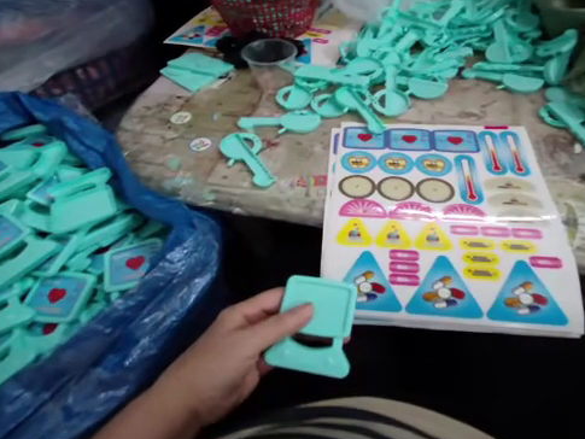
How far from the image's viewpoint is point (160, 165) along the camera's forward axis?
422mm

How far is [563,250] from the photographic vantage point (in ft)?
1.077

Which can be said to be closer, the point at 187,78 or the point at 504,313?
the point at 504,313

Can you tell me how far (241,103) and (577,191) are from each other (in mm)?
397

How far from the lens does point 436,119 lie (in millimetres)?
413

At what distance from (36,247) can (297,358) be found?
25.8 cm

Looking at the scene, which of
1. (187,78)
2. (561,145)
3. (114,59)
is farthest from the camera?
(114,59)

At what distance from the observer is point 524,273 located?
13.03 inches

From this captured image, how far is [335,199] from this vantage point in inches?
14.75

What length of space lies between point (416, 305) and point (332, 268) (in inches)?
3.14

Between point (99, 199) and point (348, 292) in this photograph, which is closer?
point (348, 292)

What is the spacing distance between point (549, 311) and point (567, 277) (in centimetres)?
3.8

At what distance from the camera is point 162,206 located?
1.172ft

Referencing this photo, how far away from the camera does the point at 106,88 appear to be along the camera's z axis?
2.411 ft

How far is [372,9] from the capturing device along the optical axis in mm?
453

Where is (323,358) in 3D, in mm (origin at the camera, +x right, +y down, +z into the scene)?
(24, 130, 320)

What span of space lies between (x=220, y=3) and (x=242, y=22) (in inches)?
1.70

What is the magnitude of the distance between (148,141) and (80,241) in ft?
0.516

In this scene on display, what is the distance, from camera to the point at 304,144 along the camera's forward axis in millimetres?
417

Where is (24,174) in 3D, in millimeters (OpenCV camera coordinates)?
(-276, -64, 409)

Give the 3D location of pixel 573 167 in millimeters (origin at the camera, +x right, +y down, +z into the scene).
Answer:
(291, -67, 366)

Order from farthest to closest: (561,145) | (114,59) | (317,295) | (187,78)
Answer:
(114,59)
(187,78)
(561,145)
(317,295)

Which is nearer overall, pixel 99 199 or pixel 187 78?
pixel 99 199
